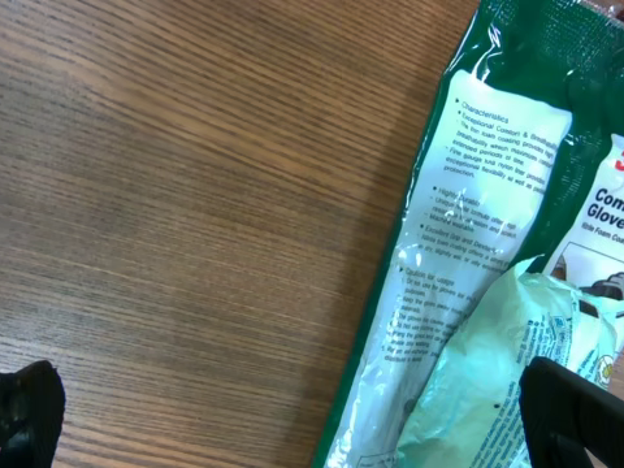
- lateral gap from the jaws to the green package at (562, 177): 0.11 m to the right
- forward reach from fingertips to the green package at (562, 177): 0.09 m
